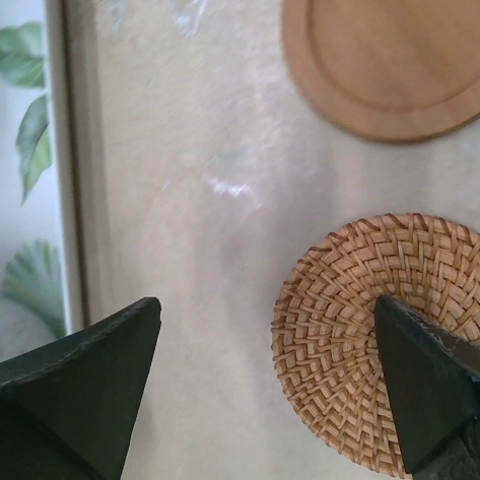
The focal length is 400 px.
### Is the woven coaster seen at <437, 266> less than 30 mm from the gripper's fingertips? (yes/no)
no

